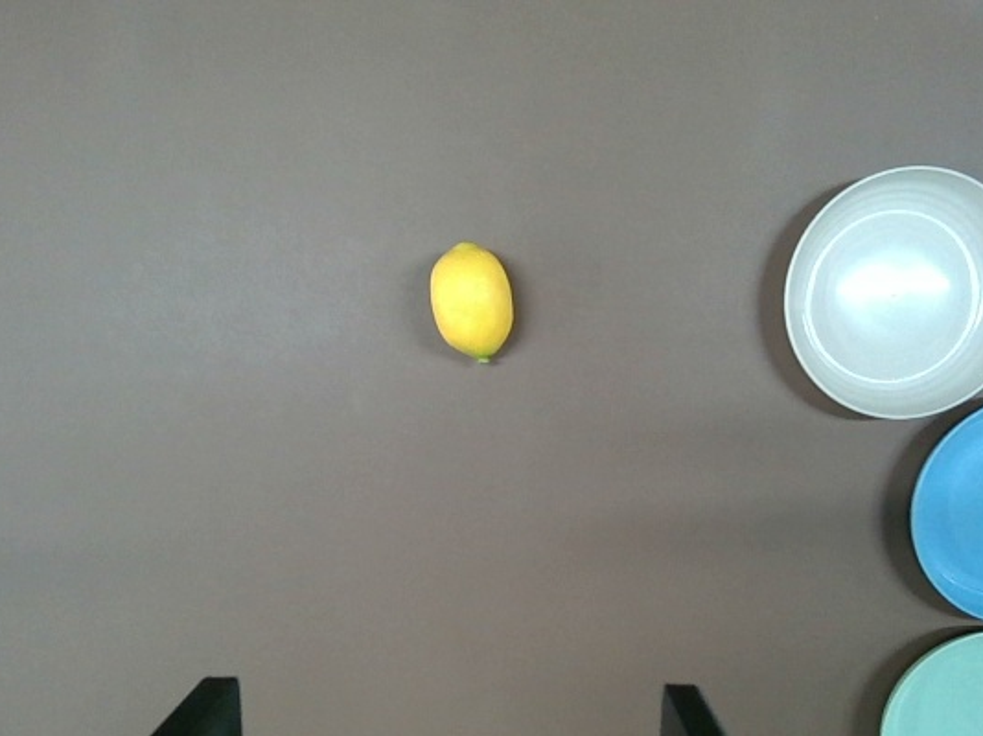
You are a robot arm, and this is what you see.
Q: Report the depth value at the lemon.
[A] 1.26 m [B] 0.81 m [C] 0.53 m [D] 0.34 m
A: C
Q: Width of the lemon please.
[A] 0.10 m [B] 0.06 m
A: B
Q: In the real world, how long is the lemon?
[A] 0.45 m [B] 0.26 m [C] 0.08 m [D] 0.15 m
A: C
